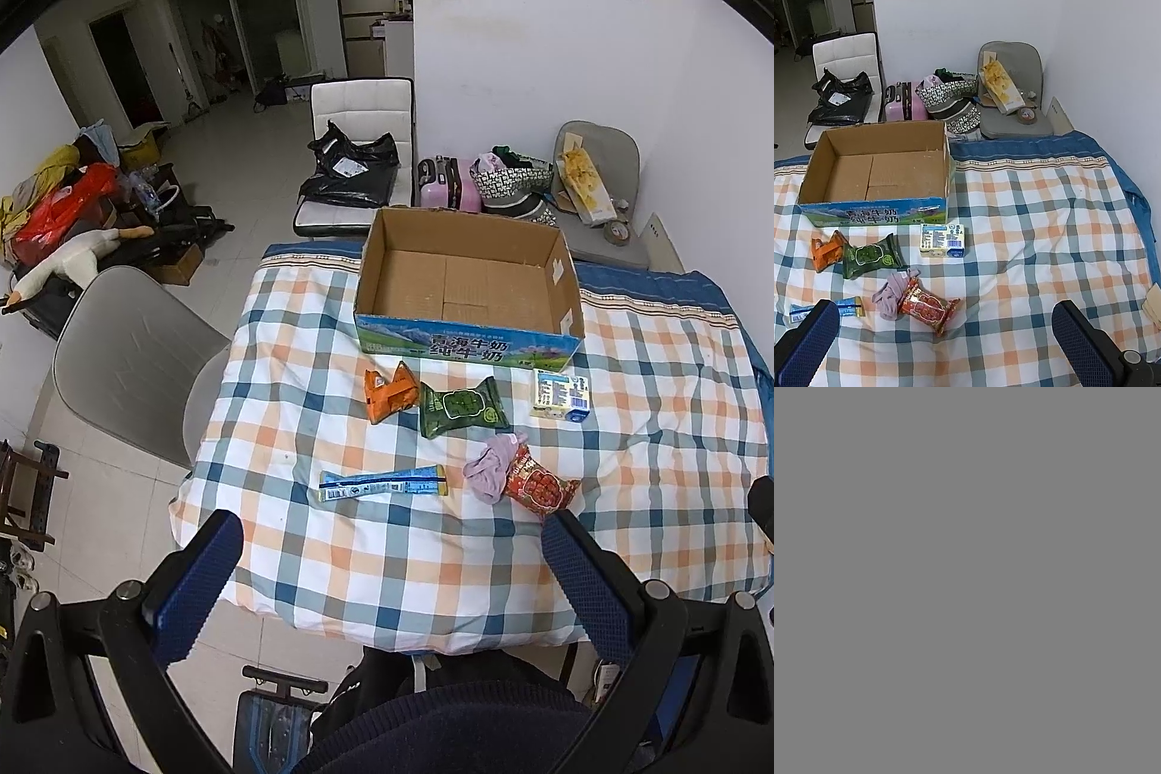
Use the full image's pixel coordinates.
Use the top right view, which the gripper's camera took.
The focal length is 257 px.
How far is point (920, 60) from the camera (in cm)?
123.1
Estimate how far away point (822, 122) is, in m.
1.197
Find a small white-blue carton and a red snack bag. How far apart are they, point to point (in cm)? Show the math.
Small white-blue carton: at (942, 240), depth: about 52.2 cm
Red snack bag: at (928, 306), depth: about 47.6 cm
Gap in the image plane: about 12.7 cm
Depth gap = 52.2 - 47.6 = 4.6 cm
Total distance = sqrt(gap in the image plane^2 + depth gap^2) = sqrt(12.7^2 + 4.6^2) = 13.5 cm
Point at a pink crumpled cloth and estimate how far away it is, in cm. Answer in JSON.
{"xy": [893, 293], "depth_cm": 47.2}
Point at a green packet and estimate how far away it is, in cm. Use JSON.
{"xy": [871, 256], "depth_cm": 50.3}
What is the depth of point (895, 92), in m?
1.261
